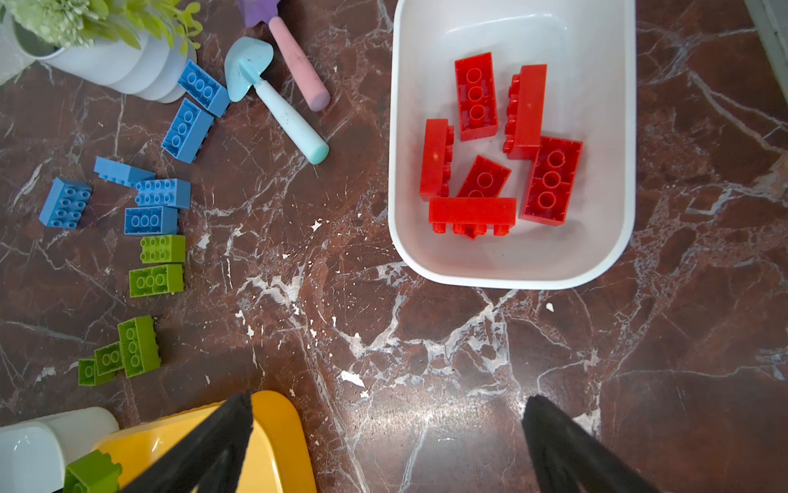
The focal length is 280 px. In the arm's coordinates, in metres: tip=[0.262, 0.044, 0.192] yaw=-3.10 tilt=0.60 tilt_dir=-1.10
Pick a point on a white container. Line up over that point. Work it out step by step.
White container: pixel (573, 35)
Where the gripper would land: (432, 316)
Gap right in the image ≈ 0.128 m
Gap up in the image ≈ 0.233 m
Image right, in the arm's axes = (cos(yaw), sin(yaw)) = (cos(-3.10), sin(-3.10)) = (-0.999, -0.042)
Image up, in the arm's axes = (-sin(yaw), cos(yaw)) = (0.042, -0.999)
Move = gap right · image right + gap up · image up = 0.128 · (-0.999, -0.042) + 0.233 · (0.042, -0.999) = (-0.118, -0.238) m
Goal = tip + move = (0.262, 0.044) + (-0.118, -0.238) = (0.144, -0.194) m
Distance to move = √((-0.118)² + (-0.238)²) = 0.266 m
Lined up already (within 0.02 m)? 0.266 ≥ 0.02, so no
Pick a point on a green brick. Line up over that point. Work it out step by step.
Green brick: pixel (162, 249)
Where the gripper would land: (432, 316)
Gap right in the image ≈ -0.325 m
Gap up in the image ≈ 0.069 m
Image right, in the arm's axes = (cos(yaw), sin(yaw)) = (cos(-3.10), sin(-3.10)) = (-0.999, -0.042)
Image up, in the arm's axes = (-sin(yaw), cos(yaw)) = (0.042, -0.999)
Move = gap right · image right + gap up · image up = -0.325 · (-0.999, -0.042) + 0.069 · (0.042, -0.999) = (0.328, -0.055) m
Goal = tip + move = (0.262, 0.044) + (0.328, -0.055) = (0.590, -0.011) m
Distance to move = √(0.328² + (-0.055)²) = 0.333 m
Lined up already (within 0.02 m)? 0.333 ≥ 0.02, so no
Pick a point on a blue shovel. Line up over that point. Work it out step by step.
Blue shovel: pixel (250, 55)
Where the gripper would land: (432, 316)
Gap right in the image ≈ -0.191 m
Gap up in the image ≈ 0.266 m
Image right, in the arm's axes = (cos(yaw), sin(yaw)) = (cos(-3.10), sin(-3.10)) = (-0.999, -0.042)
Image up, in the arm's axes = (-sin(yaw), cos(yaw)) = (0.042, -0.999)
Move = gap right · image right + gap up · image up = -0.191 · (-0.999, -0.042) + 0.266 · (0.042, -0.999) = (0.202, -0.258) m
Goal = tip + move = (0.262, 0.044) + (0.202, -0.258) = (0.464, -0.214) m
Distance to move = √(0.202² + (-0.258)²) = 0.328 m
Lined up already (within 0.02 m)? 0.328 ≥ 0.02, so no
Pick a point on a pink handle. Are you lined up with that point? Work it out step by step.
Pink handle: pixel (308, 81)
Where the gripper would land: (432, 316)
Gap right in the image ≈ -0.122 m
Gap up in the image ≈ 0.228 m
Image right, in the arm's axes = (cos(yaw), sin(yaw)) = (cos(-3.10), sin(-3.10)) = (-0.999, -0.042)
Image up, in the arm's axes = (-sin(yaw), cos(yaw)) = (0.042, -0.999)
Move = gap right · image right + gap up · image up = -0.122 · (-0.999, -0.042) + 0.228 · (0.042, -0.999) = (0.131, -0.223) m
Goal = tip + move = (0.262, 0.044) + (0.131, -0.223) = (0.393, -0.179) m
Distance to move = √(0.131² + (-0.223)²) = 0.259 m
Lined up (within 0.02 m)? 0.259 ≥ 0.02, so no
